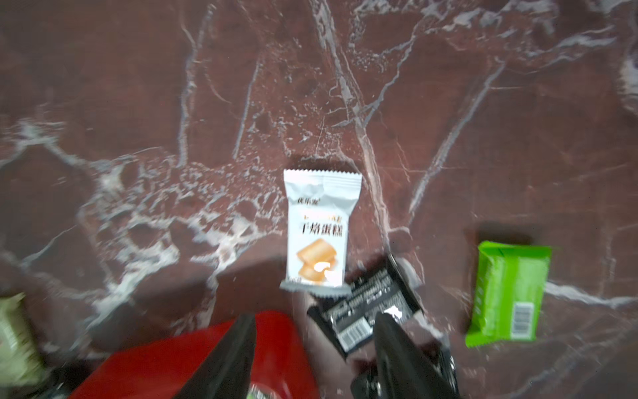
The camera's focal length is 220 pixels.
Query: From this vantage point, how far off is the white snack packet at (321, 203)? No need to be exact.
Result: 161 millimeters.
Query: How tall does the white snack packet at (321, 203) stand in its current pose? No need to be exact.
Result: 16 millimeters.
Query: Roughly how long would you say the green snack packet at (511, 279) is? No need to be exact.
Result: 71 millimeters.
